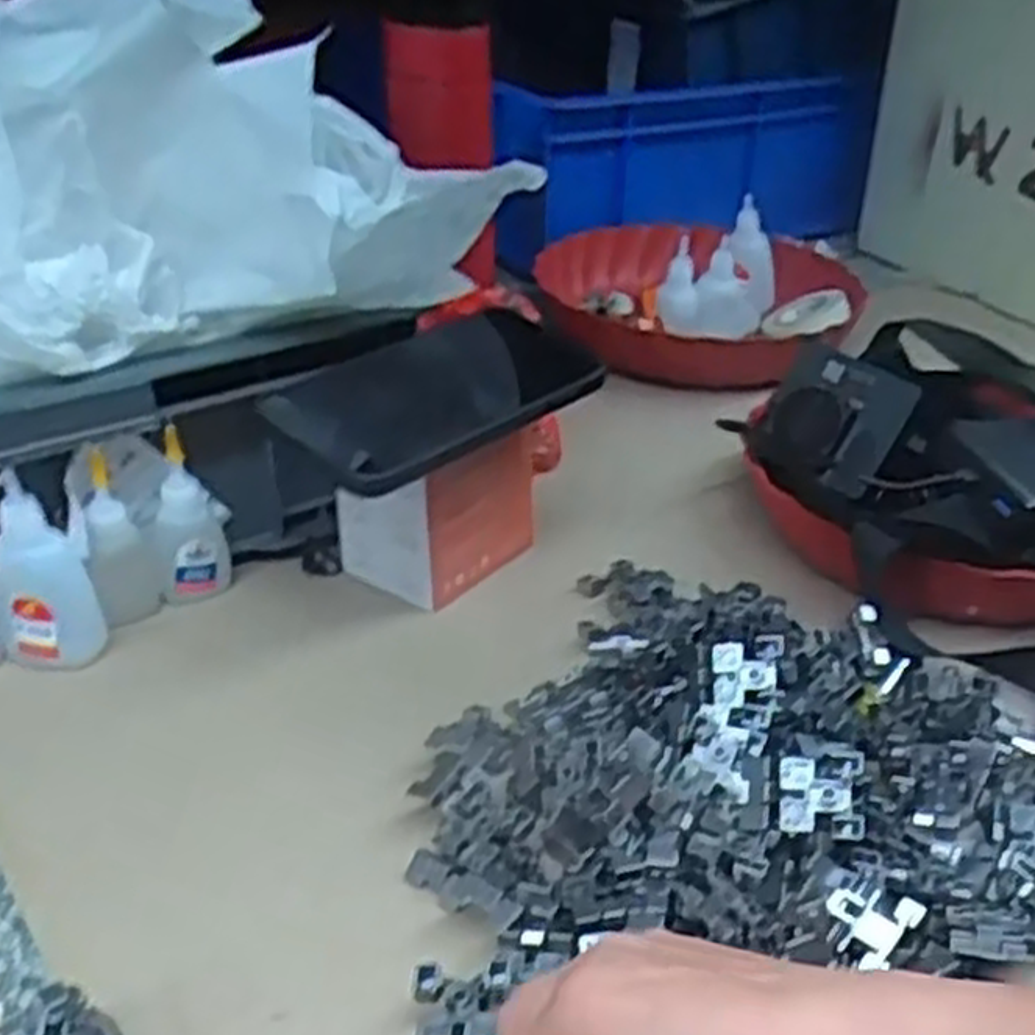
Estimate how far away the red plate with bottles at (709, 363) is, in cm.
90.6
